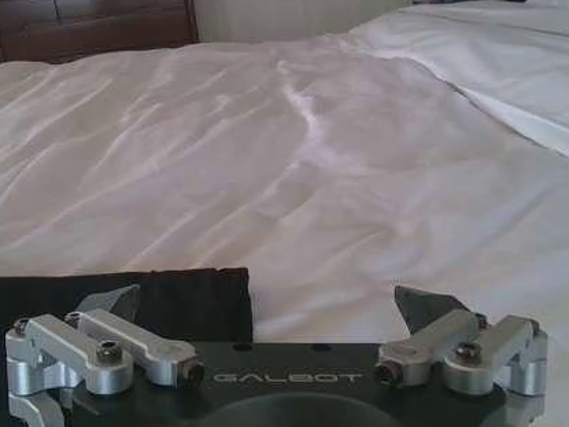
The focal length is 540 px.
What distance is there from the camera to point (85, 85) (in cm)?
112.9

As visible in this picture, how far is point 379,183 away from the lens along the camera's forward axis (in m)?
0.537

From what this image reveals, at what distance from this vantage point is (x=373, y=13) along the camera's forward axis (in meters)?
3.486

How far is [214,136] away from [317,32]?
3027mm

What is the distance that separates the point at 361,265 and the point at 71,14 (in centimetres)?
294.3

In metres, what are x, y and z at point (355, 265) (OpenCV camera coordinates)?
(0.053, 0.039, 0.419)

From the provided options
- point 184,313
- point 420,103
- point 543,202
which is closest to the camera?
point 184,313

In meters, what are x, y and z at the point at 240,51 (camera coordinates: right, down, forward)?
(-0.121, -0.449, 1.461)

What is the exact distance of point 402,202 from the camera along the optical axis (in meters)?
0.493

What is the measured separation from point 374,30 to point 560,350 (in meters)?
1.165

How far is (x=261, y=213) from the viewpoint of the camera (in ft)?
1.712

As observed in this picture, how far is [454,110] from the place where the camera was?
0.713 m

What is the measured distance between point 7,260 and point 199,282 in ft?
0.620

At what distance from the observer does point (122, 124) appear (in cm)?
82.6

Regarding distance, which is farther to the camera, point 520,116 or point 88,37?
point 88,37

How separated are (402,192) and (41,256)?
0.328 metres

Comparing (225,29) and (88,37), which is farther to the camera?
(225,29)

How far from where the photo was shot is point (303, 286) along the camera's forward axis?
0.405 metres

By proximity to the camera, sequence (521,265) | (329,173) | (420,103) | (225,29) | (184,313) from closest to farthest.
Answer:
(184,313) → (521,265) → (329,173) → (420,103) → (225,29)

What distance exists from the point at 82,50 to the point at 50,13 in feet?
0.857

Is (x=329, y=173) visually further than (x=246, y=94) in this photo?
No

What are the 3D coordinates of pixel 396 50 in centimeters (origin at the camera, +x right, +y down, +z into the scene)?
(22.5, -32.9, 108.0)

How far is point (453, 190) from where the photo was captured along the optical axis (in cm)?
49.7
